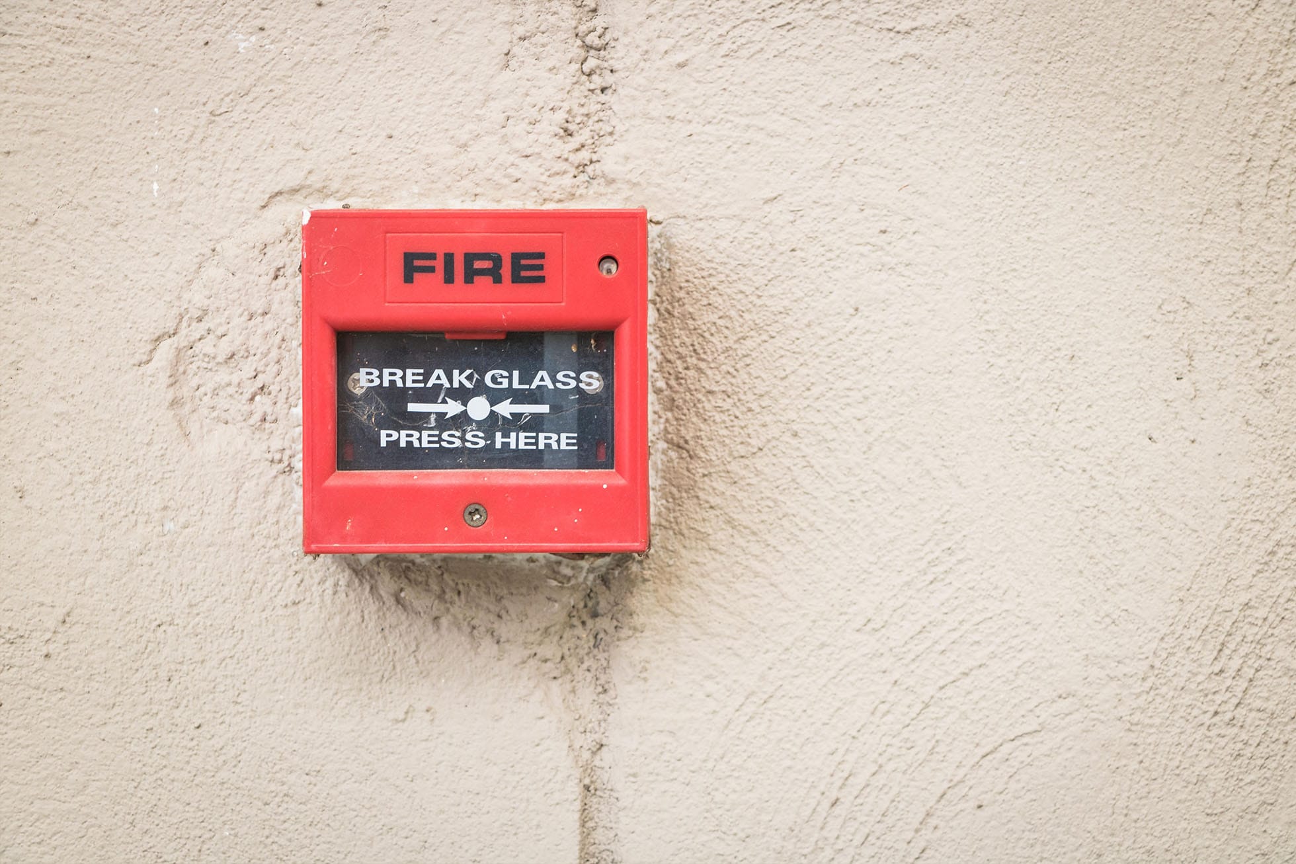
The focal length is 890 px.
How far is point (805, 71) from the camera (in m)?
0.26
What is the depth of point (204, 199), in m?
0.27
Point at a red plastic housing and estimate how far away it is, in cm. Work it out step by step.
Position in the image: (393, 306)
Endpoints: (463, 210), (486, 549)
Apparent span = sqrt((486 - 463)^2 + (549 - 210)^2) = 340 px
Actual span ≈ 8.8 cm
Depth = focal length * actual span / apparent span = 890 * 8.8 / 340 = 23.0 cm
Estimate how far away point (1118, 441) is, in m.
0.27
